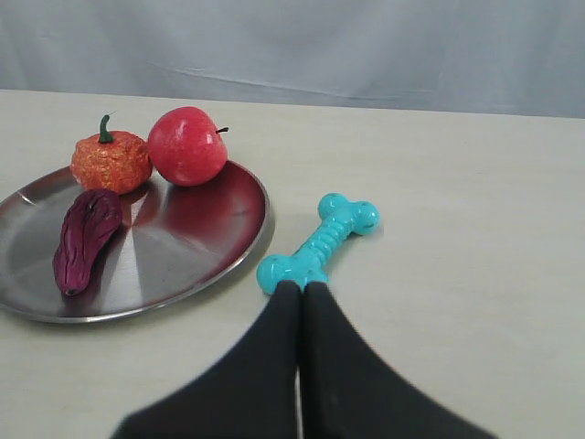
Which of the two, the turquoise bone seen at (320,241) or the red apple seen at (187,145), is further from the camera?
The red apple

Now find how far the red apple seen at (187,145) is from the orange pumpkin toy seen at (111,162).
79 mm

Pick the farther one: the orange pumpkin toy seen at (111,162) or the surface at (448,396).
The orange pumpkin toy seen at (111,162)

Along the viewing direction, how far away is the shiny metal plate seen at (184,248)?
407 mm

